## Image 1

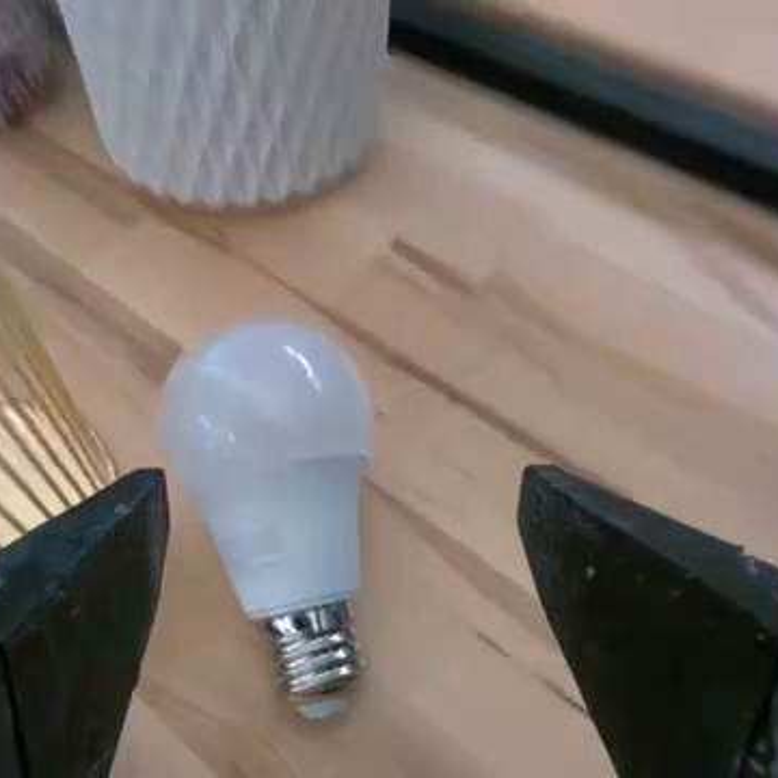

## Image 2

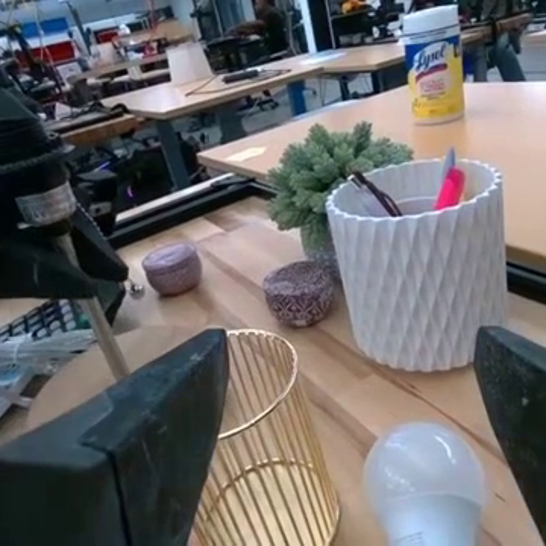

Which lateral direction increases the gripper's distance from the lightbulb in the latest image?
left
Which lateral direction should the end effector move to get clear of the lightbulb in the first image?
right
